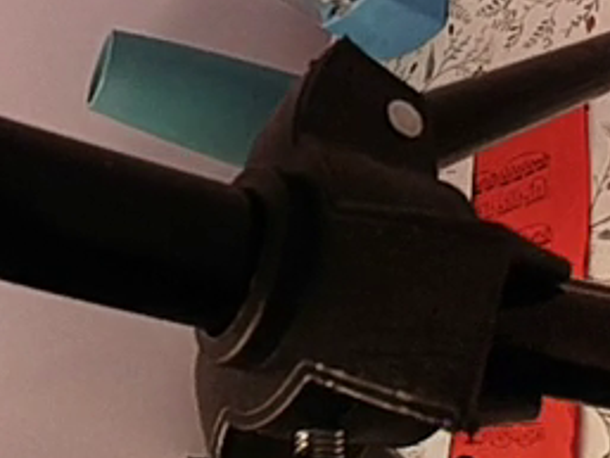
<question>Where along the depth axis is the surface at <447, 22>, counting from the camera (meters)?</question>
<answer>In camera coordinates, the surface at <447, 22> has a depth of 0.599 metres.</answer>
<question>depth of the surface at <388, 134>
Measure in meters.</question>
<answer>From where the picture was taken, the surface at <388, 134> is about 0.113 metres away.</answer>
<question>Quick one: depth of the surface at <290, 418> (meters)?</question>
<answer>Measured from the camera, the surface at <290, 418> is 0.091 metres away.</answer>
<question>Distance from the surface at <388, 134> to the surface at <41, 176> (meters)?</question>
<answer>The vector from the surface at <41, 176> to the surface at <388, 134> has a length of 0.050 metres.</answer>
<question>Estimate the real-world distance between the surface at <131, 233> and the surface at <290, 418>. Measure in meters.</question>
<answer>Between the surface at <131, 233> and the surface at <290, 418>, the distance is 0.027 metres.</answer>
